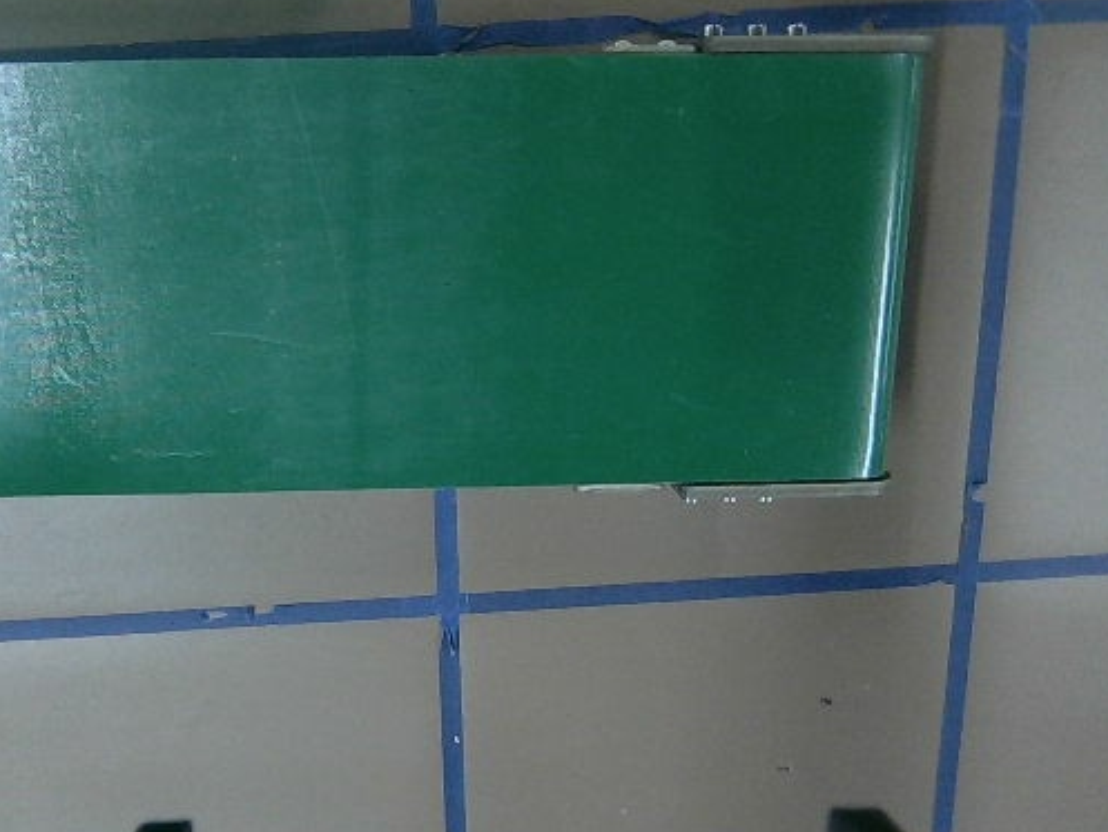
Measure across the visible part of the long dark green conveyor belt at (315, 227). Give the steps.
Physical size: about 14.6 cm
Edge pixels: (312, 60), (320, 486)
Size in the image = sqrt((320 - 312)^2 + (486 - 60)^2) = 426 px
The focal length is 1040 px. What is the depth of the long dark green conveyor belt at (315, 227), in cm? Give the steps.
Depth = focal length * physical size / size in the image = 1040 * 14.6 / 426 = 35.6 cm
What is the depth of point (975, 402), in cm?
45.3
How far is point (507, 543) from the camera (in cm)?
46.4
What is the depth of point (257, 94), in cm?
34.5
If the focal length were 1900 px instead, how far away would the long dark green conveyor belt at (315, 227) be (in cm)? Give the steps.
Depth = focal length * physical size / size in the image = 1900 * 14.6 / 426 = 65.1 cm
